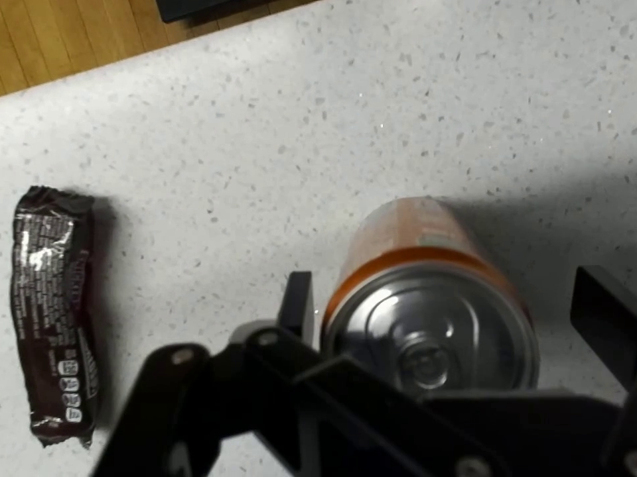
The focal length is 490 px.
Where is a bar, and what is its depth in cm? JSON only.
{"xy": [56, 318], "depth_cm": 21.1}
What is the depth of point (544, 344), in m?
0.226
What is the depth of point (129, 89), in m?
0.216
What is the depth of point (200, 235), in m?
0.228
